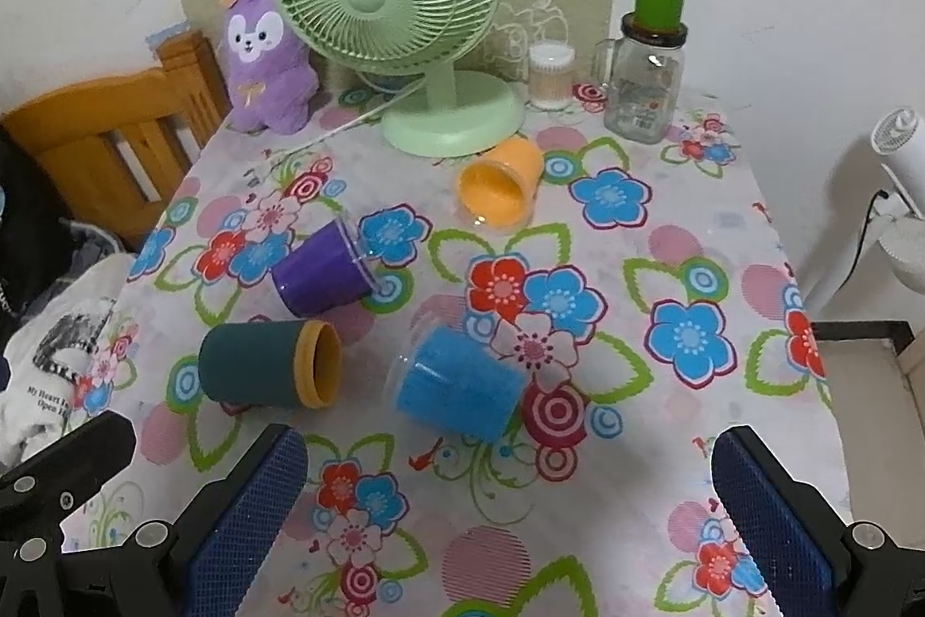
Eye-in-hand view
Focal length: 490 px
Query: At which pixel can you see a purple cup, and how far away, in millimeters? Answer in JSON.
Result: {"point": [322, 273], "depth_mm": 368}
Query: camera to the blue cup distance pls
In millimeters, please. Answer in JSON.
Result: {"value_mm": 305}
